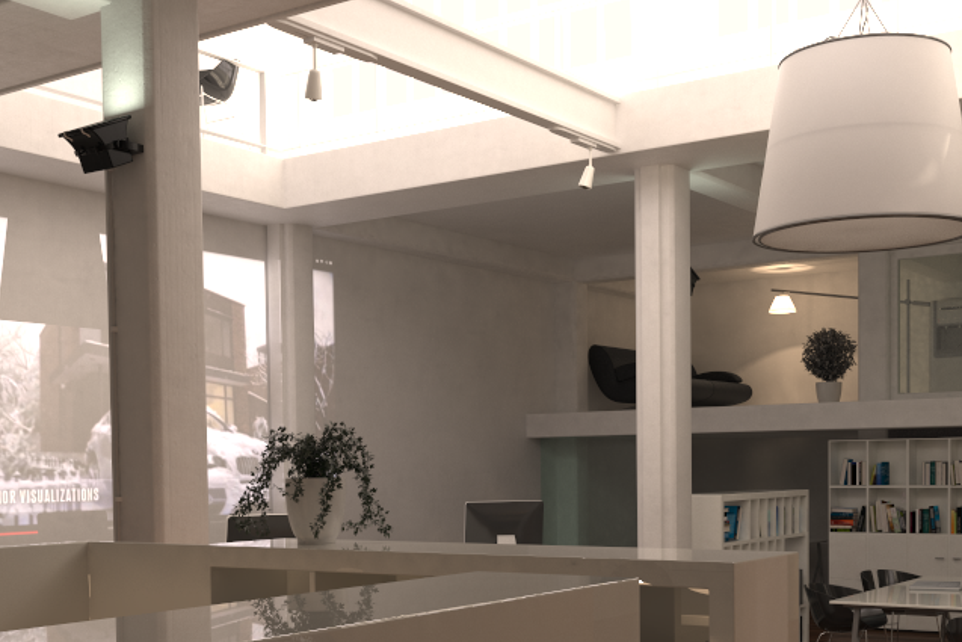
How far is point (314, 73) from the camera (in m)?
8.650
